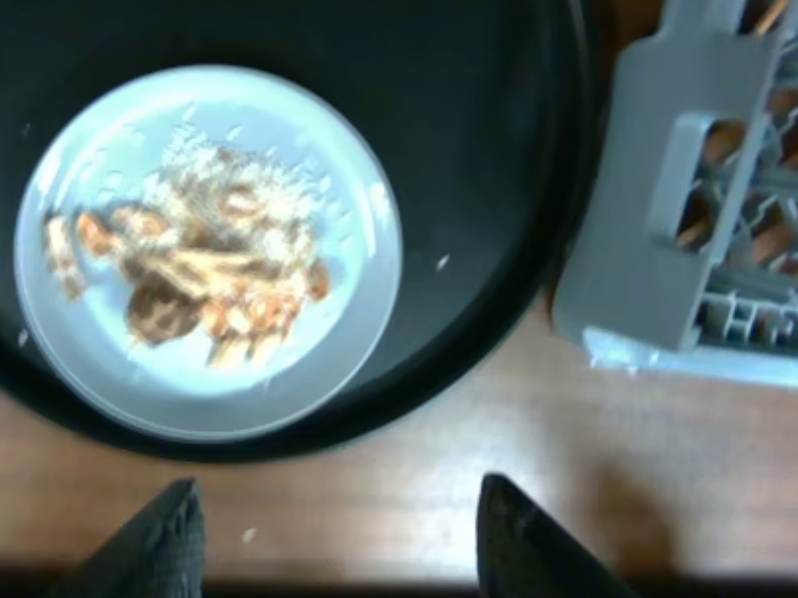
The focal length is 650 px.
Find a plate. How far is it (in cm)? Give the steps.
Position in the image: (232, 105)
Edges: (14, 253), (400, 253)
Size in pixels = 400 − 14 = 386 px
True size ≈ 19.0 cm
Distance from the camera = focal length × true size / size in pixels = 650 × 19.0 / 386 = 32.0 cm
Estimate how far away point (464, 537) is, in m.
0.412
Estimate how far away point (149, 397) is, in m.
0.347
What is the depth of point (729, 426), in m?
0.432
